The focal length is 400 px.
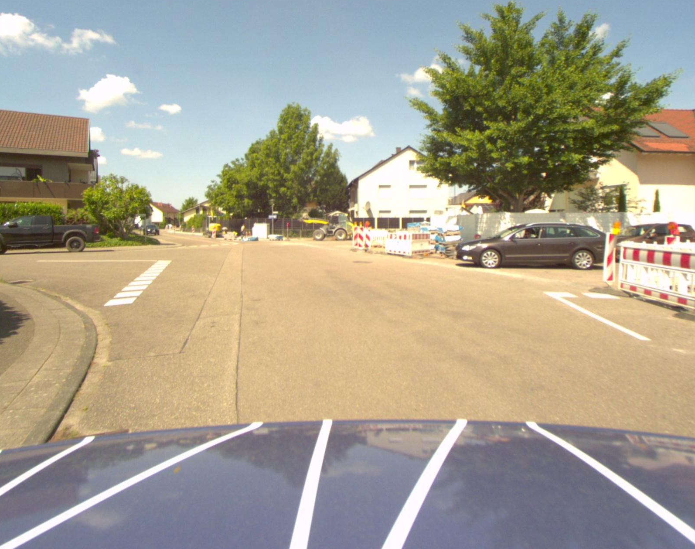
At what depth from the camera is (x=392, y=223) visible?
39.5m

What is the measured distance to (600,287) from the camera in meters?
10.3

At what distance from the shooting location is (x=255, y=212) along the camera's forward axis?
45315 mm

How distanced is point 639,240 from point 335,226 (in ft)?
77.7

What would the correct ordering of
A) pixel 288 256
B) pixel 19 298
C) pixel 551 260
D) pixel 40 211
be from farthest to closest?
pixel 40 211, pixel 288 256, pixel 551 260, pixel 19 298

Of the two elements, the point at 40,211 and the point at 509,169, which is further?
the point at 40,211

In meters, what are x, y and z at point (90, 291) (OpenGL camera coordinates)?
(-6.39, -0.41, -9.66)

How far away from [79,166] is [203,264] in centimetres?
2408

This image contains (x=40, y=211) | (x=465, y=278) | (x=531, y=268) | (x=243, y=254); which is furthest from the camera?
(x=40, y=211)

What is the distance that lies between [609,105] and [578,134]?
1615 millimetres

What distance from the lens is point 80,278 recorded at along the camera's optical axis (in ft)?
38.5

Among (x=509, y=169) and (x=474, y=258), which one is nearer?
(x=474, y=258)

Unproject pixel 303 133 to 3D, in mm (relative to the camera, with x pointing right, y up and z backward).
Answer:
(-4741, 14896, -40049)

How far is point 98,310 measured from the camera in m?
7.89

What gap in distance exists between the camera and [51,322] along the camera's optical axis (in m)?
6.72

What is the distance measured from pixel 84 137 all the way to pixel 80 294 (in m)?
27.3

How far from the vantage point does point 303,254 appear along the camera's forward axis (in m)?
18.4

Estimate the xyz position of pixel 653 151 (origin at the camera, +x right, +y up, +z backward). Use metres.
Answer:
(15.20, 6.20, -19.98)

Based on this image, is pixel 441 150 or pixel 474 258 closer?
pixel 474 258

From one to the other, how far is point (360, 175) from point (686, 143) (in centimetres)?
2698

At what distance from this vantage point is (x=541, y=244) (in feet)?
41.7

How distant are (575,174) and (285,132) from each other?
29.7m

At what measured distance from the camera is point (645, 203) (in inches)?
831
